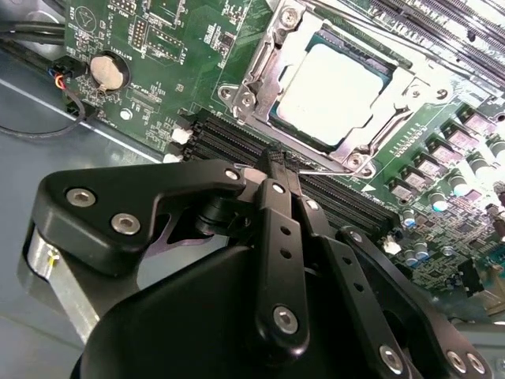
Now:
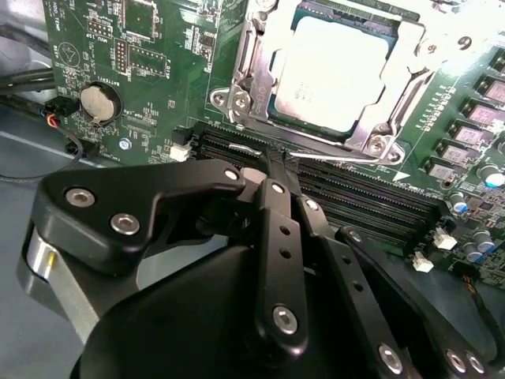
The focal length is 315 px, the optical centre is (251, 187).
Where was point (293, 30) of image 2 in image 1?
[307, 51]
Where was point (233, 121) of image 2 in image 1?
[236, 116]
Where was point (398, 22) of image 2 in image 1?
[395, 66]
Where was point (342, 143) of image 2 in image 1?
[327, 154]
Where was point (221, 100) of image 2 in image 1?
[227, 94]
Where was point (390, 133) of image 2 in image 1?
[368, 153]
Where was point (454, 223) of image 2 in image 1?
[402, 234]
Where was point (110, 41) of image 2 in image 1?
[131, 17]
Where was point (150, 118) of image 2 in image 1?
[156, 96]
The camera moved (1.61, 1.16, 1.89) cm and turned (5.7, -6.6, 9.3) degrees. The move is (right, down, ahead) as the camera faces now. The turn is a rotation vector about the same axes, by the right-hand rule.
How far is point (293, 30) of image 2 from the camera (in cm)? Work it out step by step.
Match in image 1: (307, 51)
Lens distortion: small
Corrected for the turn = (307, 51) rotated by (-5.7, 6.6, -9.3) degrees = (322, 74)
Parallax in y = 74 - 30 = 44 px
Pixels from centre = 74 - 187 = -113 px
Depth = (focal length × move down - pixels from centre × move ahead) / parallax = (315 × 1.16 - (-113) × 1.89) / 44 = (365.4 - (-213.57)) / 44 = 578.97 / 44 = 13.2 cm
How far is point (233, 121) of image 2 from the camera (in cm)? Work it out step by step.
Match in image 1: (236, 116)
Lens distortion: small
Corrected for the turn = (236, 116) rotated by (-5.7, 6.6, -9.3) degrees = (264, 149)
Parallax in x = 264 - 233 = 31 px
Pixels from centre = 264 - 251 = 13 px
Depth = (focal length × move right - pixels from centre × move ahead) / parallax = (315 × 1.61 - 13 × 1.89) / 31 = (507.15 - 24.57) / 31 = 482.58 / 31 = 15.6 cm
